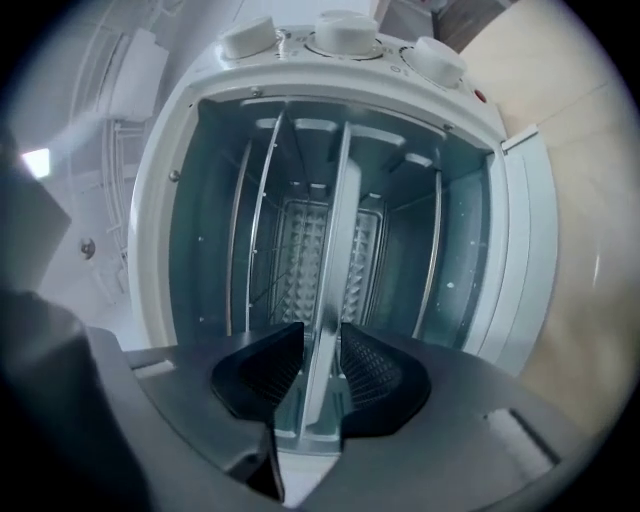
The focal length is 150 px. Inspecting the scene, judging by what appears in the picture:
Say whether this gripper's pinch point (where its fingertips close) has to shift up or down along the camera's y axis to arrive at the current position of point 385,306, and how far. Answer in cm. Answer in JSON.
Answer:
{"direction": "down", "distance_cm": 4.8}

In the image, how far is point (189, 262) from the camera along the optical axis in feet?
0.297

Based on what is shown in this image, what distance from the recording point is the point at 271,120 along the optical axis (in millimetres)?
87

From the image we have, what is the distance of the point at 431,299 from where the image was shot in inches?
5.04

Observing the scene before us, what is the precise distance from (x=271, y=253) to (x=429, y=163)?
27.1 centimetres

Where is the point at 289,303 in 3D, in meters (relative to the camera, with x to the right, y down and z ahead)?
(-0.071, 0.114, 0.315)

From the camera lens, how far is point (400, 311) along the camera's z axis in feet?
0.676

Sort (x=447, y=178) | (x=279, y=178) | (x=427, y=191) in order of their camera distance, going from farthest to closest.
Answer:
(x=279, y=178) > (x=427, y=191) > (x=447, y=178)

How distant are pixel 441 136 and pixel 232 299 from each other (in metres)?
0.217

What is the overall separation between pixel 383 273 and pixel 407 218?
116mm

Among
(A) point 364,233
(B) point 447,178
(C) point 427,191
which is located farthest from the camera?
(A) point 364,233

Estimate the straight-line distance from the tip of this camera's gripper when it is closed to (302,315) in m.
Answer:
0.230

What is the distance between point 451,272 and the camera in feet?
0.380

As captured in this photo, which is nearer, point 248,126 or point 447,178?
point 248,126

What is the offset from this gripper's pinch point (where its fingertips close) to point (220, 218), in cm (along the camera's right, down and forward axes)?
(-8.5, -8.3, 1.4)

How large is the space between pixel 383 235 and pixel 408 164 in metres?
0.182

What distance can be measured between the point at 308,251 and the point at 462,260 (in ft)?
0.829

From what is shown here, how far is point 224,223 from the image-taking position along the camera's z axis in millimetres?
127

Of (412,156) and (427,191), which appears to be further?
(427,191)

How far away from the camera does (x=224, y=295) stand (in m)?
0.134

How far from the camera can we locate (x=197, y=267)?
99mm

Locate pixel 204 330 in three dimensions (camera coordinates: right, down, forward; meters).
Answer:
(-0.105, 0.071, 0.106)

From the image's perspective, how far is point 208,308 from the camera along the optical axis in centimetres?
11.3

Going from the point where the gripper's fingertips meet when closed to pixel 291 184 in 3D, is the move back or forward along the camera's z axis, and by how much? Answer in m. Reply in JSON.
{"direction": "forward", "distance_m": 0.114}

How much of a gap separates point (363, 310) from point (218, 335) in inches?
10.61

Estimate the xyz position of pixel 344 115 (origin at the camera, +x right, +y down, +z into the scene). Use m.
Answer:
(0.015, -0.089, 0.079)

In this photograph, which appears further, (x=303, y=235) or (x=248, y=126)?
(x=303, y=235)
